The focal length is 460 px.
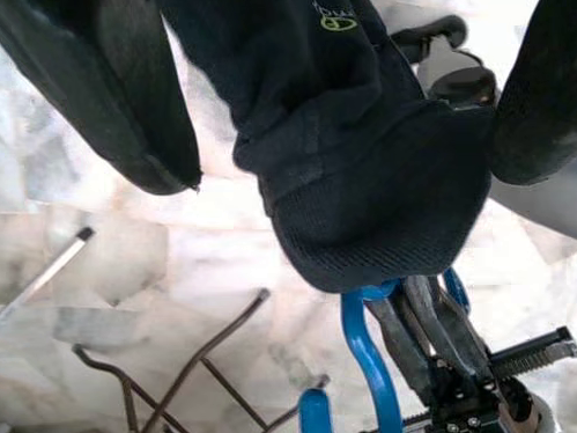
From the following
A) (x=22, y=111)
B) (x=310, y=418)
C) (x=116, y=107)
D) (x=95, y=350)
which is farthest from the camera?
(x=95, y=350)

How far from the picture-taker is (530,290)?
120.0 cm

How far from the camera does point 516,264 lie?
45.37 inches

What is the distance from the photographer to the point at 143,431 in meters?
1.042

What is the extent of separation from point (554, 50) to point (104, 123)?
0.072 metres

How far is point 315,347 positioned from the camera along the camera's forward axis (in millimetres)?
1318

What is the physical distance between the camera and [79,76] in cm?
6.5

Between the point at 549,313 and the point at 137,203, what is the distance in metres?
1.129

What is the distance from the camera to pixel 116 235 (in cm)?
109.1

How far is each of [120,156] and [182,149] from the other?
0.60 inches

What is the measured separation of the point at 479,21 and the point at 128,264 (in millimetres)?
929

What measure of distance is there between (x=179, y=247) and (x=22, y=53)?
3.506 ft

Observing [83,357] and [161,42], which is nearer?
[161,42]

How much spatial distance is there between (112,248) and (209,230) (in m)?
0.240

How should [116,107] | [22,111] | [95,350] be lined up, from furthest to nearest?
[95,350] > [22,111] > [116,107]

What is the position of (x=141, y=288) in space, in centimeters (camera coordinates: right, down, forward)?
(-37.2, 18.4, 118.2)

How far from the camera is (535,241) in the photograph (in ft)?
3.648

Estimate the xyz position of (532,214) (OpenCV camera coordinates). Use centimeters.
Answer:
(18.1, -0.1, 33.3)

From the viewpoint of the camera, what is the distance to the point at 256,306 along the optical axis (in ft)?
3.795

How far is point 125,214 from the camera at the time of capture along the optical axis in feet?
3.477

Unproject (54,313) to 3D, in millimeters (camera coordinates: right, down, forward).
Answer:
(-612, 254, 1225)

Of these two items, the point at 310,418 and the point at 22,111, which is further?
the point at 22,111

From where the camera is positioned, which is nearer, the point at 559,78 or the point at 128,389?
the point at 559,78
